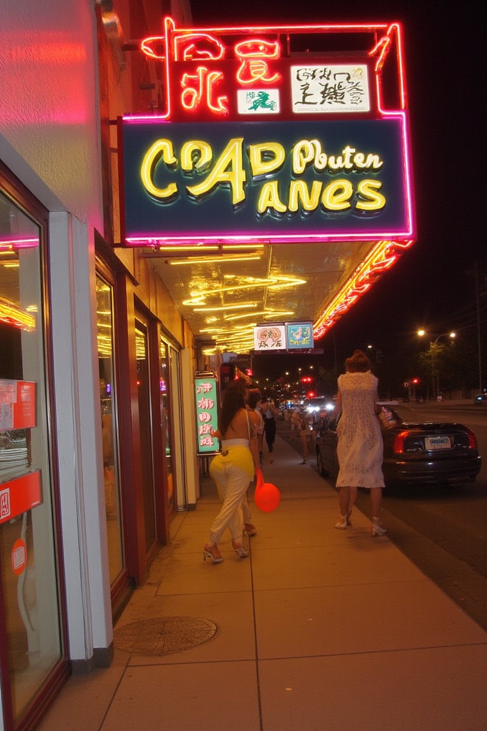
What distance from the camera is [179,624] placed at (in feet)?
16.5

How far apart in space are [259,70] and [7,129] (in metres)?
3.76

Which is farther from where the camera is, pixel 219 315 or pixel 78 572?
pixel 219 315

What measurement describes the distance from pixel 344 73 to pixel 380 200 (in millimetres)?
1281

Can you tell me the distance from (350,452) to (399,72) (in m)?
4.08

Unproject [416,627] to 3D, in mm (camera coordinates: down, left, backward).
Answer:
(1867, -1230, -4742)

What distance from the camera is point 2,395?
3.16 meters

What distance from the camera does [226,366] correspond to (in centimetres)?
1756

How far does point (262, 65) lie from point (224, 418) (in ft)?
11.3

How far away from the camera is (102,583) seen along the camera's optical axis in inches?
169

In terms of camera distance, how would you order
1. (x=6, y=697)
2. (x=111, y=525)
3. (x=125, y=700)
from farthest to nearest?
(x=111, y=525)
(x=125, y=700)
(x=6, y=697)

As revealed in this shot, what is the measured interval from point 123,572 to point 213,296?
536 cm

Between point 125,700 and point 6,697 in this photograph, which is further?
point 125,700

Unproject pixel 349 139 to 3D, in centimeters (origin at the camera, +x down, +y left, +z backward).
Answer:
(-200, -94, -590)

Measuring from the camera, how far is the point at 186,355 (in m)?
11.8

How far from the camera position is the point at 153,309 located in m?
7.58

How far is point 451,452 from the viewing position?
10461 millimetres

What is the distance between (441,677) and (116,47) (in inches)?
215

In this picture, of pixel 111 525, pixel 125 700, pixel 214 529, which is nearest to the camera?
pixel 125 700

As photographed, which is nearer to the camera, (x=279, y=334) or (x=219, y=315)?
(x=219, y=315)

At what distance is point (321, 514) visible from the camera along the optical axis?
9422 millimetres

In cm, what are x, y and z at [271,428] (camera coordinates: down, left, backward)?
(169, -76, -1784)

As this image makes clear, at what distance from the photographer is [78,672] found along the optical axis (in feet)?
13.6
